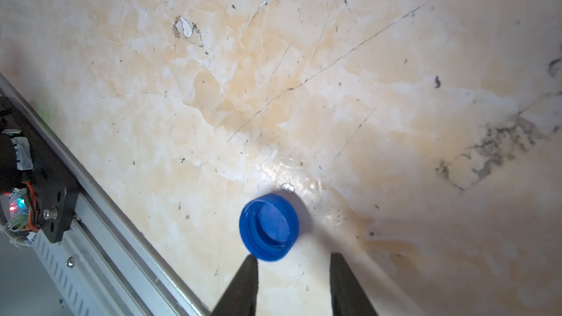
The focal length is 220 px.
the blue cap at (x=269, y=227) width (real)	1.3 inches
